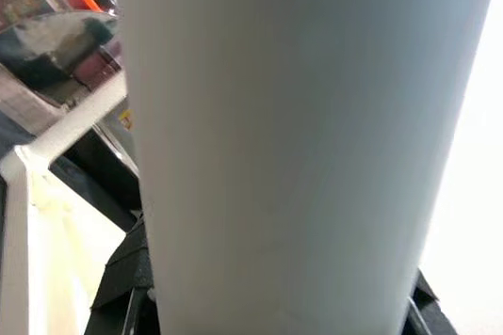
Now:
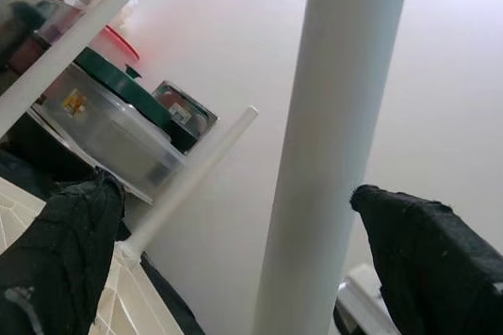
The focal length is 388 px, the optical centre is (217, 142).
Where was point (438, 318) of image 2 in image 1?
on the gripper
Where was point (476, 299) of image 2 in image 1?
on the gripper
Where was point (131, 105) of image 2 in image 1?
hidden
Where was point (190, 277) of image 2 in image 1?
hidden
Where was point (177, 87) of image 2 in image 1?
hidden
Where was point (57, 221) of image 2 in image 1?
on the gripper
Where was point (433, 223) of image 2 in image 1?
on the gripper
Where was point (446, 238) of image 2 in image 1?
on the gripper
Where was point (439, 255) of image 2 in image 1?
on the gripper
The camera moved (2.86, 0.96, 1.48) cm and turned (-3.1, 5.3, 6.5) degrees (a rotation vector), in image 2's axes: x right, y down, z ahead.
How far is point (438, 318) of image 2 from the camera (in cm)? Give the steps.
Match in image 1: it moves with the camera, so can't triangulate
Depth ≈ 7.0 cm
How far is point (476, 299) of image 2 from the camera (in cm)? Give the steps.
Match in image 1: it moves with the camera, so can't triangulate
Depth ≈ 6.1 cm
